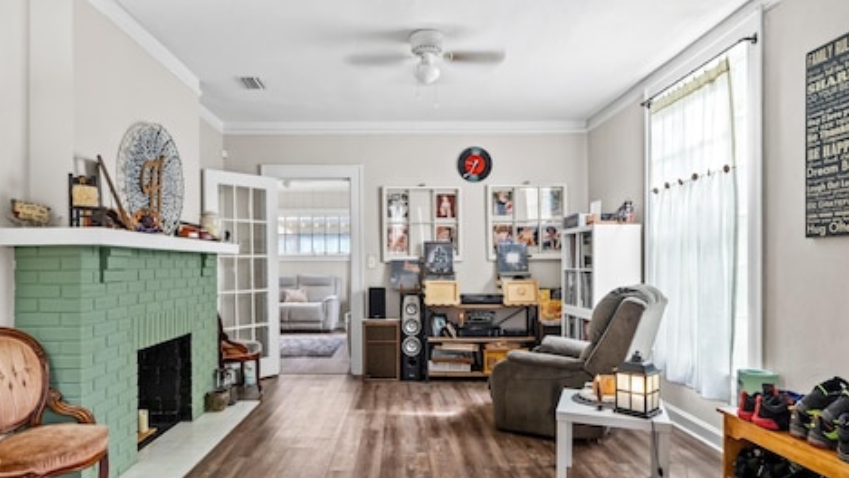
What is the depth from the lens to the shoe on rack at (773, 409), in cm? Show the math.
Edge pixels: (770, 387), (770, 430)
Actual size across the view ≈ 19.4 cm
Size in the image = 430 - 387 = 43 px
Focal length ≈ 590 px
Distance from the camera = focal length * actual size / size in the image = 590 * 19.4 / 43 = 266.2 cm
